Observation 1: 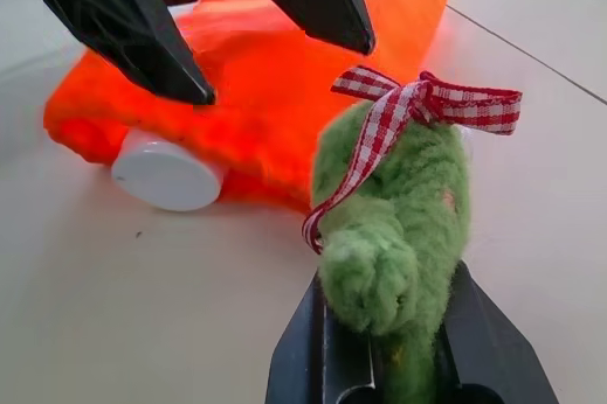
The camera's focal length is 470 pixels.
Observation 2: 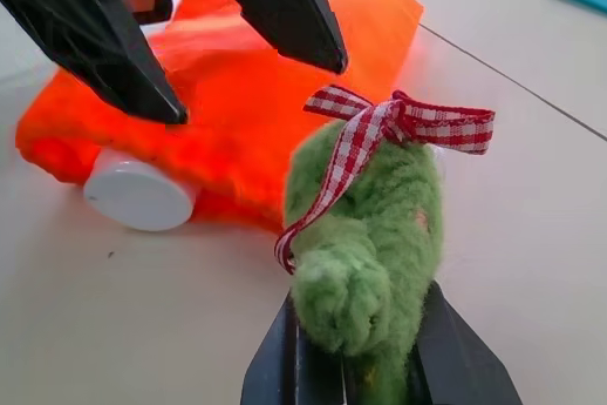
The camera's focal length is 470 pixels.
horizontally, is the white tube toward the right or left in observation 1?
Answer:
Left
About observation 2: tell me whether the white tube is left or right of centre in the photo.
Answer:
Left
